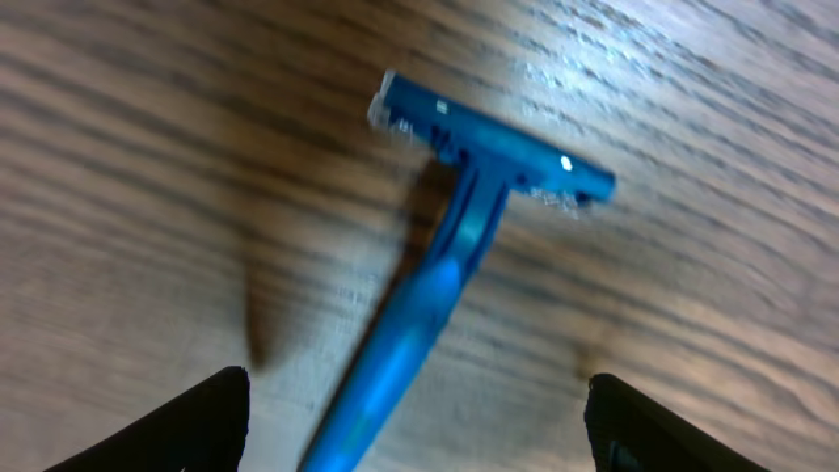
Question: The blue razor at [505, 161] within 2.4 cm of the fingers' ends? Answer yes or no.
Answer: no

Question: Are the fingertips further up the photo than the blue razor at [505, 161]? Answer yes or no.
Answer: no

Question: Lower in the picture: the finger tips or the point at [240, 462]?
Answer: the point at [240, 462]

